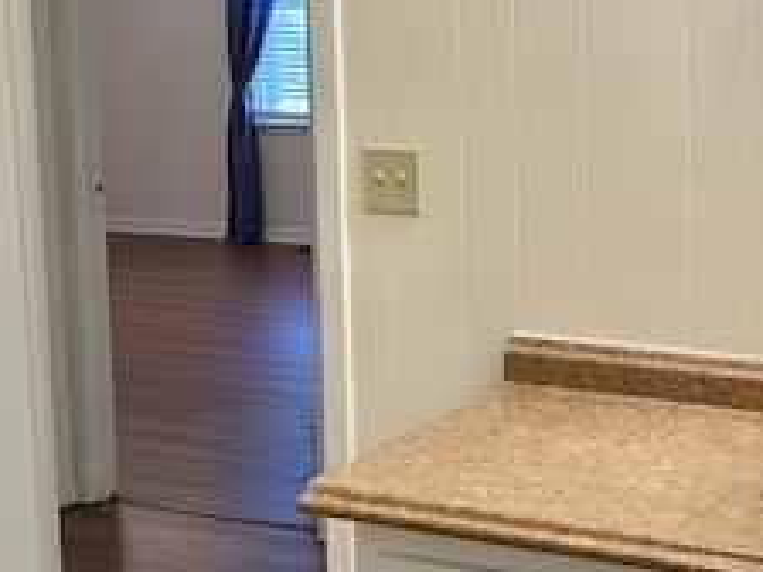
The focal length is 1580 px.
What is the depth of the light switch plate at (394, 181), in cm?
262.9
